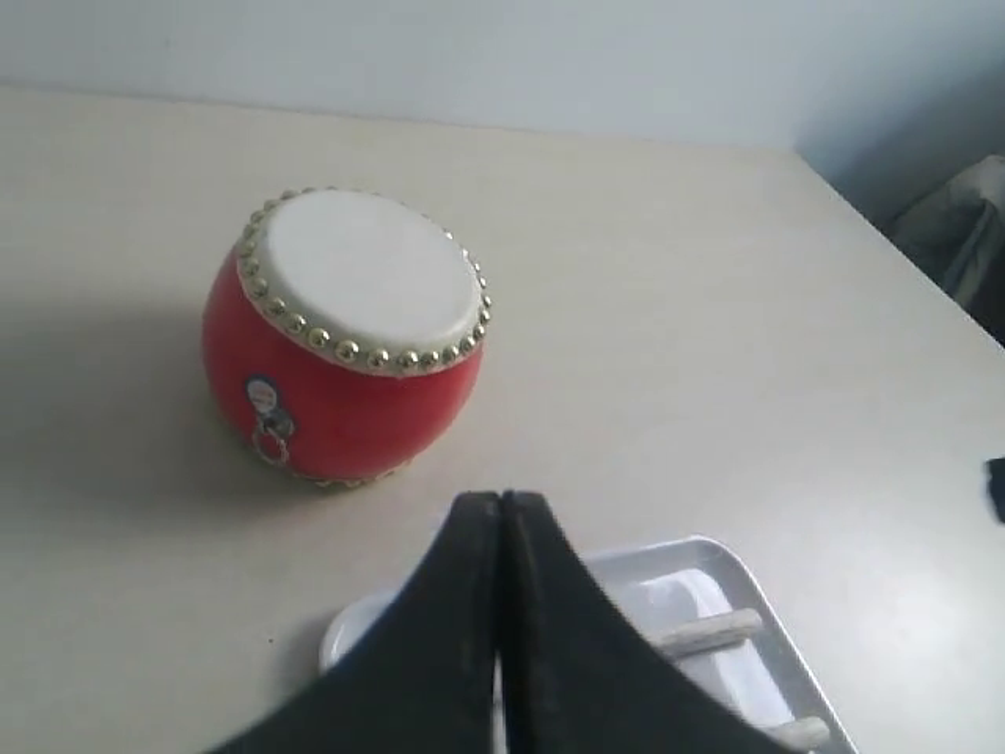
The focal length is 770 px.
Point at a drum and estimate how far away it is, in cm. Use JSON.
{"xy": [347, 314], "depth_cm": 33.4}
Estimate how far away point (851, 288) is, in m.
0.817
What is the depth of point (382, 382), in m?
0.339
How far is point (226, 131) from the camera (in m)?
0.579
